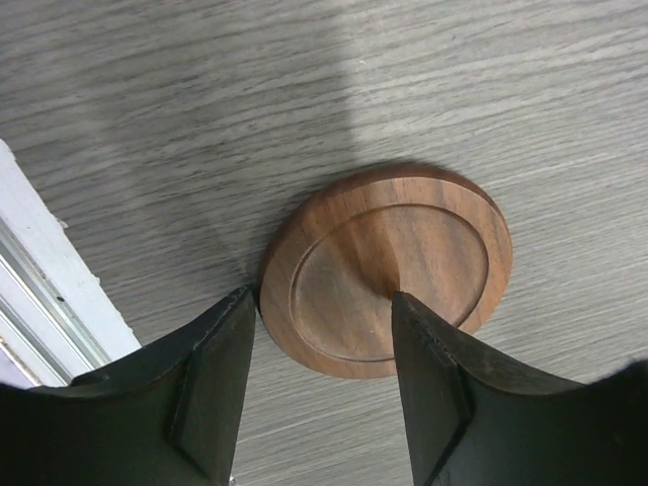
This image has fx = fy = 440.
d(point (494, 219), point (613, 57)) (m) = 0.057
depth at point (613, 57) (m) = 0.125
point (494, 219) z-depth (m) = 0.142
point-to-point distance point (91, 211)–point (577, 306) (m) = 0.187
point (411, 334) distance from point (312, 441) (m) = 0.125
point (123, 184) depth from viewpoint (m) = 0.124
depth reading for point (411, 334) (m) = 0.110
